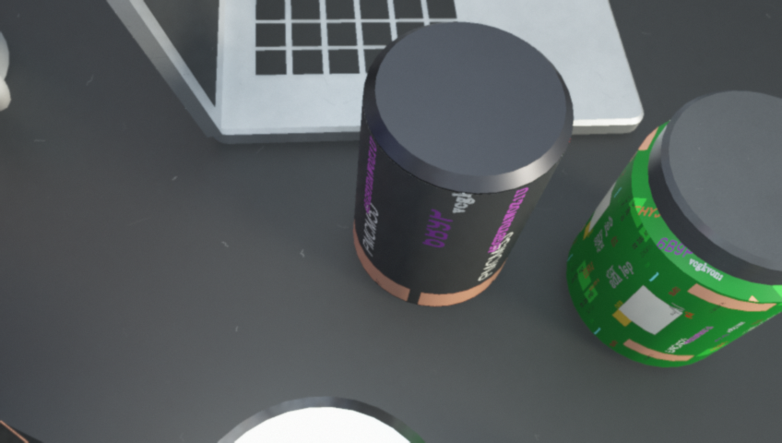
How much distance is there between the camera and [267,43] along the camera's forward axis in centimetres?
36.3

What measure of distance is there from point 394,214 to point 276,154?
117 millimetres

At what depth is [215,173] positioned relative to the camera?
0.339m

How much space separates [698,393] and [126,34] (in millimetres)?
341

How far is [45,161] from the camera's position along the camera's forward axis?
335mm

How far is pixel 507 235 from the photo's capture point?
26.2 centimetres

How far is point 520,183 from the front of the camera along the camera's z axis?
8.79 inches

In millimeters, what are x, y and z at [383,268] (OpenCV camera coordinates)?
(-3, 20, 295)

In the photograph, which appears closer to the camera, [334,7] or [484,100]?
[484,100]

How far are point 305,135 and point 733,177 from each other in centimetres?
19.6

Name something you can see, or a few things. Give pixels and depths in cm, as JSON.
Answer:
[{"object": "jar", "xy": [687, 234], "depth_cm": 23.0}]

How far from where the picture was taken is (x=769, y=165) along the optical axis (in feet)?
0.777

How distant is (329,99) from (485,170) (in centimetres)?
15.1

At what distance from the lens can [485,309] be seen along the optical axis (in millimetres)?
317

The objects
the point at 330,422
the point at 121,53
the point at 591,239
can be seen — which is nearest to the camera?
the point at 330,422

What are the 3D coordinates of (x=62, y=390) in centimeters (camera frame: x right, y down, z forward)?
(-13.6, 7.0, 28.5)

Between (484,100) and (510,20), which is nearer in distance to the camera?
(484,100)

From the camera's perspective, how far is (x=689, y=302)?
24.8cm
